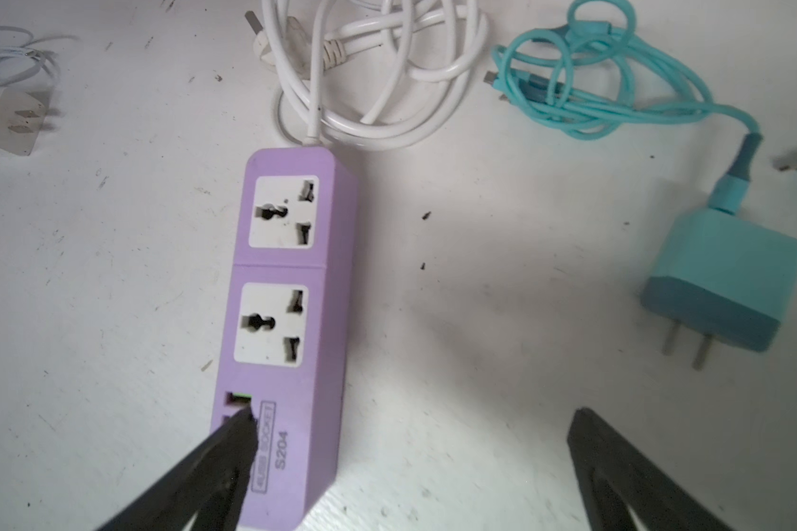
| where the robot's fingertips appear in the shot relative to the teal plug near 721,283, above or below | below |
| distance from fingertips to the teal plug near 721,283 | 14 centimetres |
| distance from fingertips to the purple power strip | 8 centimetres |
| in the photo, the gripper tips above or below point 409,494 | above |
